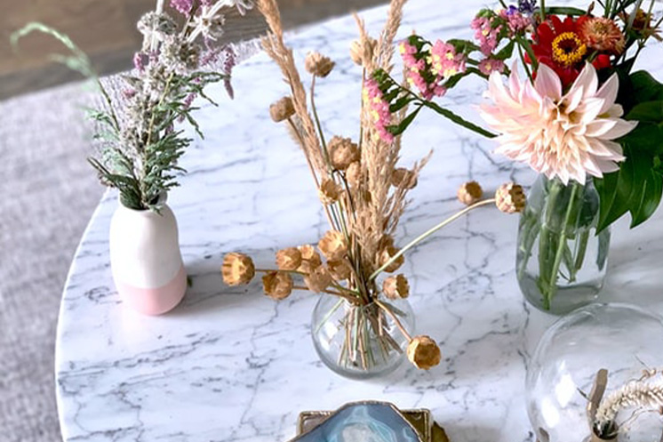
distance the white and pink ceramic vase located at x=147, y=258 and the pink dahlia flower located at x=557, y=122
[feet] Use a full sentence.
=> Measured point to point, the white and pink ceramic vase located at x=147, y=258 and the pink dahlia flower located at x=557, y=122 are 1.4 ft apart.
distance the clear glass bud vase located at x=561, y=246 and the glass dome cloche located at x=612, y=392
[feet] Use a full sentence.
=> Measured point to point, the clear glass bud vase located at x=561, y=246 and the glass dome cloche located at x=612, y=392 are 0.5 ft apart.
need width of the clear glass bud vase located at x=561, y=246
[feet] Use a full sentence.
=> The clear glass bud vase located at x=561, y=246 measures 0.3 ft across.
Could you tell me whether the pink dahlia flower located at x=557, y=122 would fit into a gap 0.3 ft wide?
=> no
